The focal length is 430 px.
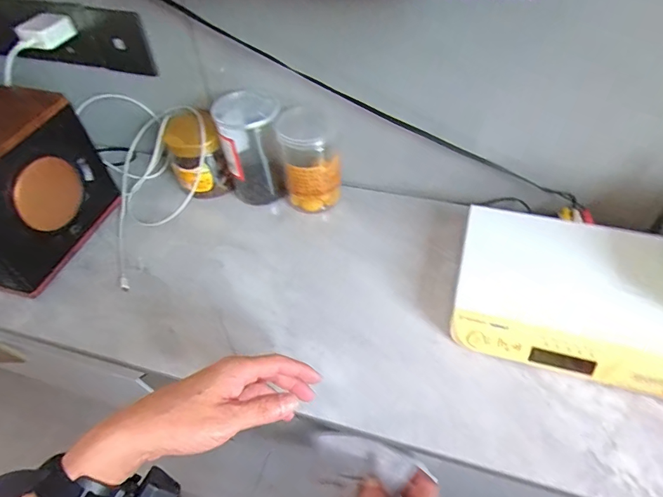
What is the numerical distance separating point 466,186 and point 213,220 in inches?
15.36

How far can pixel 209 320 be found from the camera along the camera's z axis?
0.52 meters

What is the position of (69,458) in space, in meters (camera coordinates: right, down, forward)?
(-0.187, 0.150, 0.310)

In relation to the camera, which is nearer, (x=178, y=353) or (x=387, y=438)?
(x=387, y=438)

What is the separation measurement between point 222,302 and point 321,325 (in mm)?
127

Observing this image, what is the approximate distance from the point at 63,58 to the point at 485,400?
763 mm

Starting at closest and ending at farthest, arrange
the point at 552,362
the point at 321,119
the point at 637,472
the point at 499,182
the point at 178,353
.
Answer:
the point at 637,472, the point at 552,362, the point at 178,353, the point at 321,119, the point at 499,182

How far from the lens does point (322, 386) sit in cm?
47.4

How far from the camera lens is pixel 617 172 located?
54.3cm

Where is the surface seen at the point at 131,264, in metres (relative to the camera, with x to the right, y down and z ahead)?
(-0.271, 0.021, 0.588)

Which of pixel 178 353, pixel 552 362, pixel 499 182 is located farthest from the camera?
pixel 499 182

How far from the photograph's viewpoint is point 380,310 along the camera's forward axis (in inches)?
21.02

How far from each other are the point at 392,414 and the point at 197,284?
0.922 feet

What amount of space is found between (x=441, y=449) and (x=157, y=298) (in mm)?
376

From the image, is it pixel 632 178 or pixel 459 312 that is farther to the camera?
pixel 632 178

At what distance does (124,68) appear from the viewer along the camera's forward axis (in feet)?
2.25

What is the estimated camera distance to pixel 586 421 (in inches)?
16.79

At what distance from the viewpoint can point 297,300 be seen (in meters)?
0.55

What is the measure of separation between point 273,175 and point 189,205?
0.428ft

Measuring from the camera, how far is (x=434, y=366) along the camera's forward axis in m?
0.49

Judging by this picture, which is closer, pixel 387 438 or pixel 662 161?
pixel 387 438

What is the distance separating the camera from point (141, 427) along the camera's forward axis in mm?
317

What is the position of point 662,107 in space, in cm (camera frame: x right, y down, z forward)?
(38.0, -16.2, 49.8)
